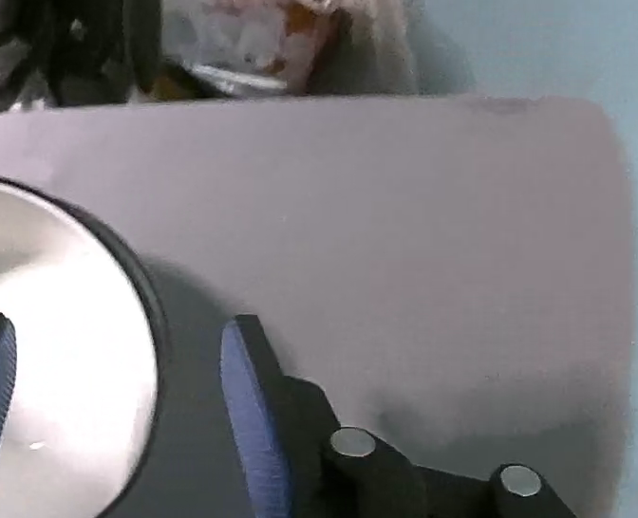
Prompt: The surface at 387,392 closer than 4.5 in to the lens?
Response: no

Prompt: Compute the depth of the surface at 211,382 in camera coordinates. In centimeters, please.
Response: I'd say 23.0 cm.

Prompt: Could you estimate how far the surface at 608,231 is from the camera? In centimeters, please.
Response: Looks like 26.7 cm.

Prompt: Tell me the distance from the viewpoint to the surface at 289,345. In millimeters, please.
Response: I'd say 236 mm.

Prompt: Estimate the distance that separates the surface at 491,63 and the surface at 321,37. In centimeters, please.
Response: Roughly 32.8 cm.

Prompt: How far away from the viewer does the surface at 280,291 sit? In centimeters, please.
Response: Close to 23.5 cm.

